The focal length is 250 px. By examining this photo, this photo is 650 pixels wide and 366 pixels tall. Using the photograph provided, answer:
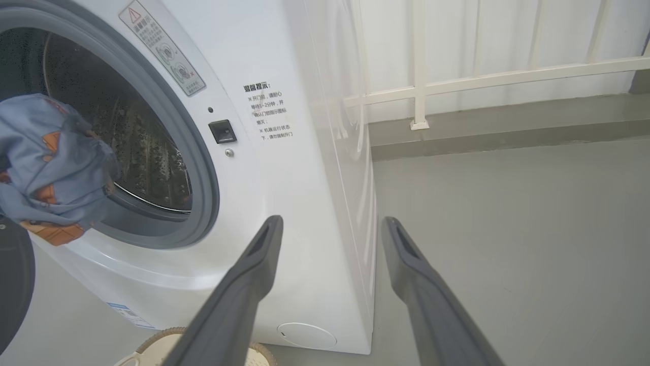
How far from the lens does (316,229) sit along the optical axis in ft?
0.855

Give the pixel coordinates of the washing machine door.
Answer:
(13, 284)

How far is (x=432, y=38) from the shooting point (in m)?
0.834

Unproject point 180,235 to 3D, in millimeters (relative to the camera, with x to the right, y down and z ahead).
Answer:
(-202, 73, 344)

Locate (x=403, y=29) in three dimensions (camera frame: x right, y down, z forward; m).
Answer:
(0.268, -0.522, 0.828)

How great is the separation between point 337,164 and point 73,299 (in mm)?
998

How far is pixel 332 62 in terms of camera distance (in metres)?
0.255

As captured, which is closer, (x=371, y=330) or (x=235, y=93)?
(x=235, y=93)

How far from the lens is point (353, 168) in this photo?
0.347 m

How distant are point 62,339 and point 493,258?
1.106 meters

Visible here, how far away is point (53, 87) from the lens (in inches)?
13.08

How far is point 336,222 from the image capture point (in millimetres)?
252

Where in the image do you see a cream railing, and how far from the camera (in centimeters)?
[483,80], 84.9 centimeters

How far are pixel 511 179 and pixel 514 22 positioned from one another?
50.9 centimetres

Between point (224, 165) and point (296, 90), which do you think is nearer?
point (296, 90)

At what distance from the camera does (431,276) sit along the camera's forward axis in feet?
0.227

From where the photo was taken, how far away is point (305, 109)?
0.190 meters

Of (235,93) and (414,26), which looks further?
(414,26)
